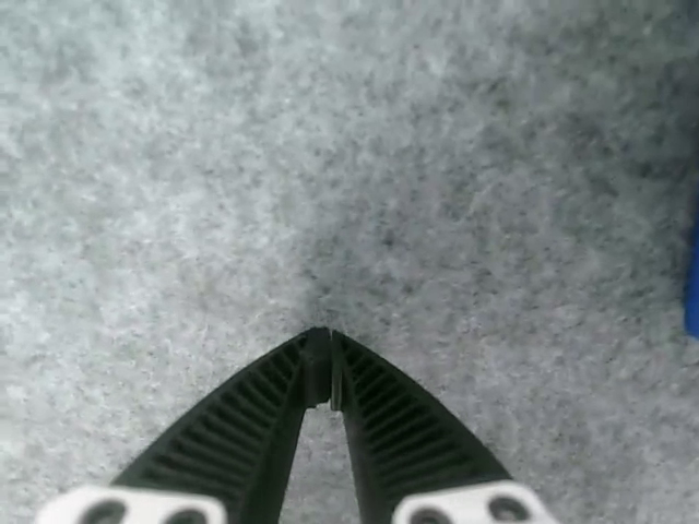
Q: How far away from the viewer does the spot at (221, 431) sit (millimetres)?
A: 90 mm.
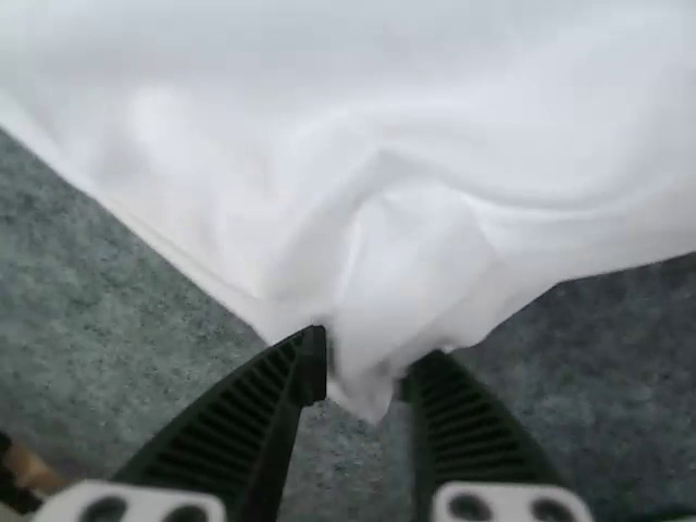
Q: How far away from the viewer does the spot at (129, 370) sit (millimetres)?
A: 171 mm.
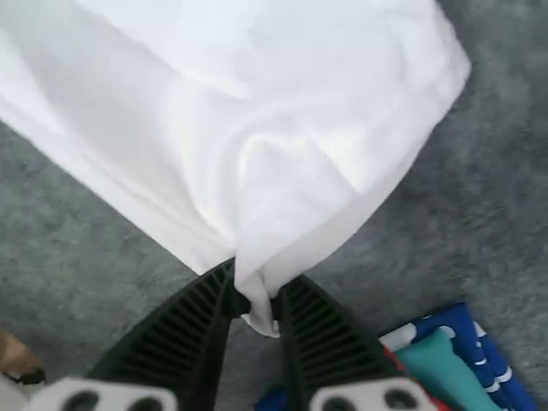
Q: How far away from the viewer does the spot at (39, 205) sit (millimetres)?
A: 203 mm.
